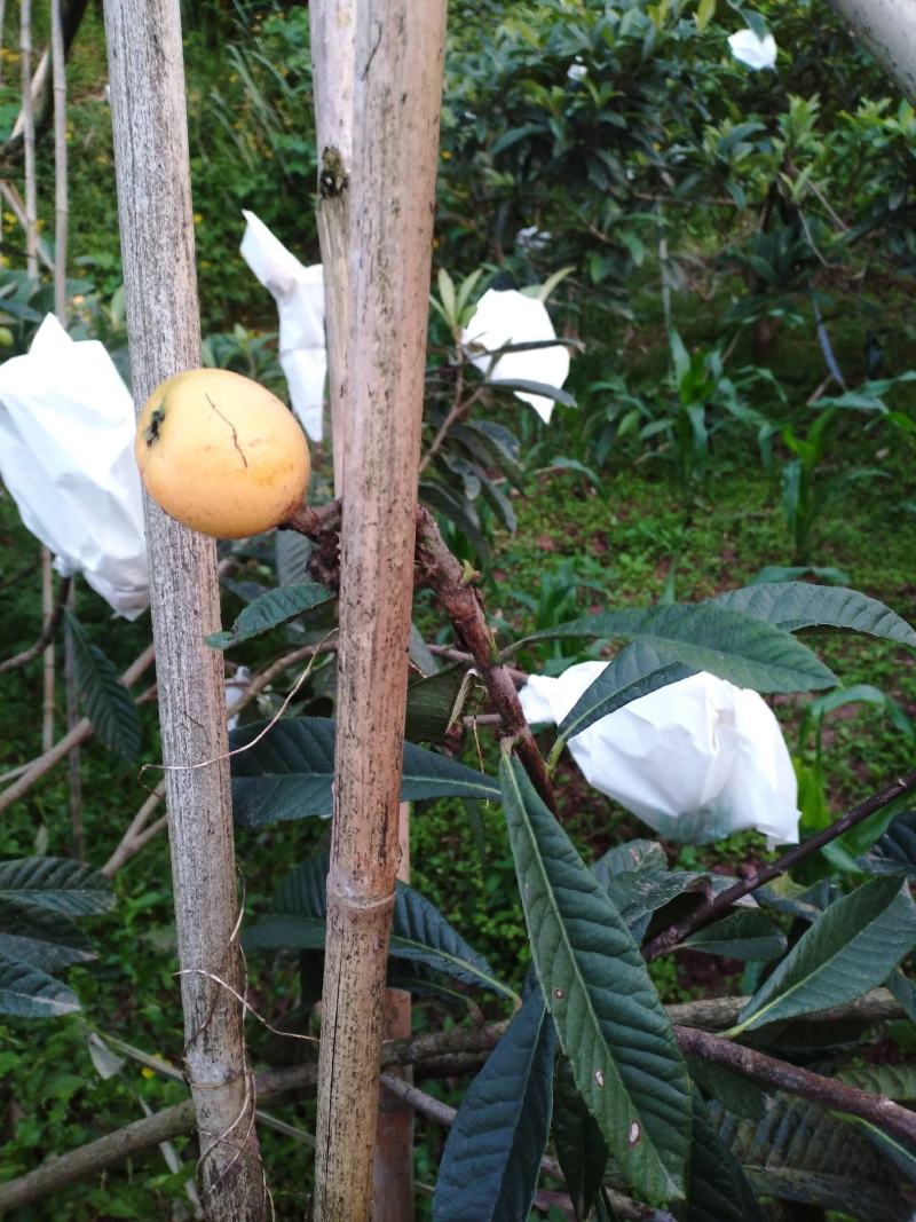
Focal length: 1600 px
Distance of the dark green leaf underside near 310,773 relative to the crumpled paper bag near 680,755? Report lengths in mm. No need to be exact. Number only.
242

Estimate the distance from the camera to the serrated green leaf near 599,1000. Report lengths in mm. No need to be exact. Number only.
597

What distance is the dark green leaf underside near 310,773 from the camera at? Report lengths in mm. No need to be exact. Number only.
743

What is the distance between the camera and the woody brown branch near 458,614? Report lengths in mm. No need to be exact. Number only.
574

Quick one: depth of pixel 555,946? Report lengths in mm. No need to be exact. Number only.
596

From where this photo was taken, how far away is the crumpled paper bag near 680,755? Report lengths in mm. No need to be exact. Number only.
889

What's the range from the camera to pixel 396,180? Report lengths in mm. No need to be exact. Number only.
529

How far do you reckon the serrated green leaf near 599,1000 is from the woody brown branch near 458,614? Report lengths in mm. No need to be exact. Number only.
155

